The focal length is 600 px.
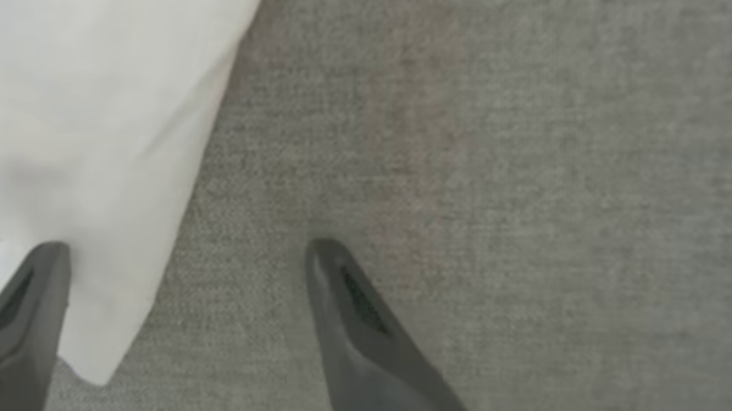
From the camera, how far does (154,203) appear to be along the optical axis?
9.0 cm

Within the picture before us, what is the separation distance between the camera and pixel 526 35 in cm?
9.0

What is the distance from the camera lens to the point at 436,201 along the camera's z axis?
0.099 metres

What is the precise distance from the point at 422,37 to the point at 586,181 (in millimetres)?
33

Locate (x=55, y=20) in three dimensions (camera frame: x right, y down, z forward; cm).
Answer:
(-4.3, -2.6, 7.5)

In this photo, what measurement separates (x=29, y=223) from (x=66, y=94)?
25mm

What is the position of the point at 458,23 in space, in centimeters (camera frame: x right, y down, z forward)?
(1.2, -2.5, 8.9)

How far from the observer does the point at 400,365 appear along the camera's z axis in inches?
3.22

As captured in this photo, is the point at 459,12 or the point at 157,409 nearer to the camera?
the point at 459,12

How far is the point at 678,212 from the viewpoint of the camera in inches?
3.97

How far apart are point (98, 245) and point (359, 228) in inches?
1.70

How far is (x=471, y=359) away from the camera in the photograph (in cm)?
11.0

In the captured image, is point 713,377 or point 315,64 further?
point 713,377

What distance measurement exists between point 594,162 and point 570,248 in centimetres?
1.4

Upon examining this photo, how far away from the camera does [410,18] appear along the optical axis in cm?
8.8

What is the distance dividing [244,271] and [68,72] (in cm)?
4.4

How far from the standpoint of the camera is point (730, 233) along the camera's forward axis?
102 millimetres

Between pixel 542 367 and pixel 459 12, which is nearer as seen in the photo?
pixel 459 12

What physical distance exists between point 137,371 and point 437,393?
6.1 centimetres

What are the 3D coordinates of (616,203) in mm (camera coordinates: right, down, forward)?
(36, 0, 100)

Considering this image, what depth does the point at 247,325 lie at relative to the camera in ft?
0.348
